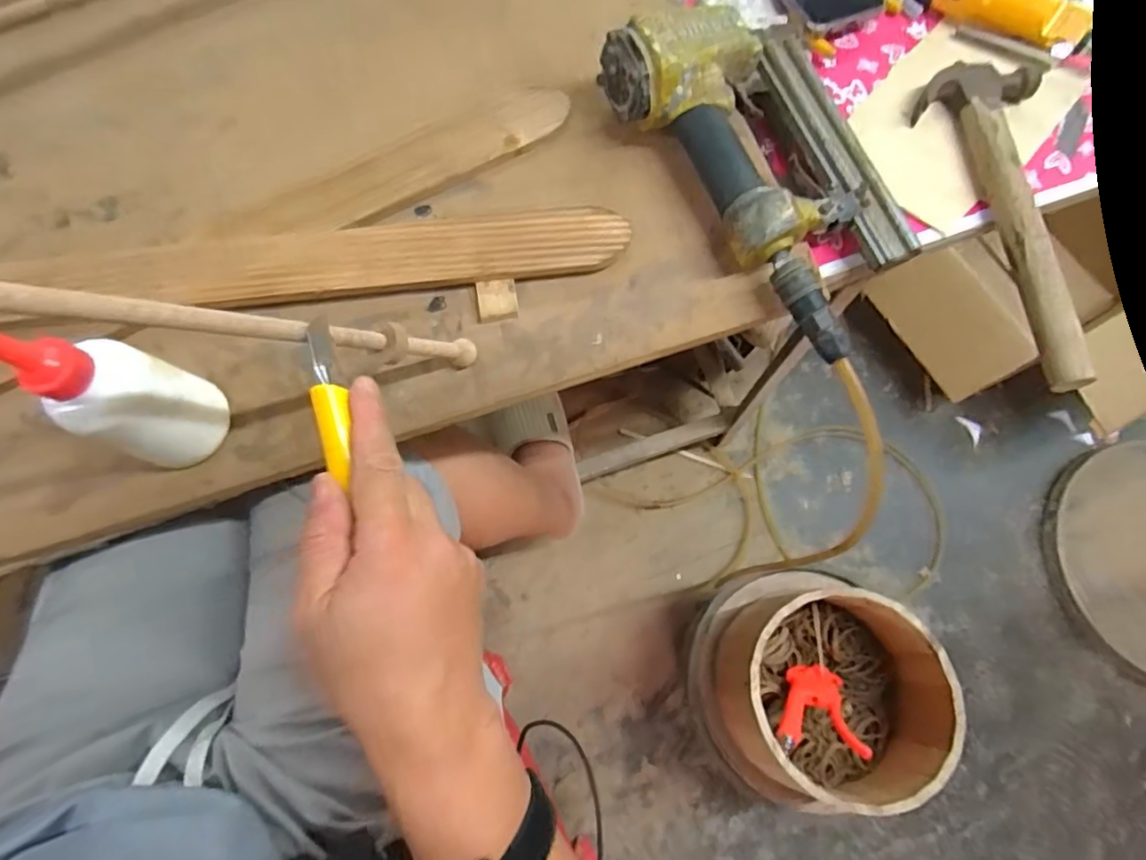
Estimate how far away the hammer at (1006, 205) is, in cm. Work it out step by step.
Edge pixels: (1000, 73), (1052, 391)
Real span parallel to the image plane: about 24.5 cm
Apparent span = sqrt((1052 - 1000)^2 + (391 - 73)^2) = 322 px
Focal length: about 600 px
Distance from the camera = focal length * real span / apparent span = 600 * 24.5 / 322 = 45.7 cm
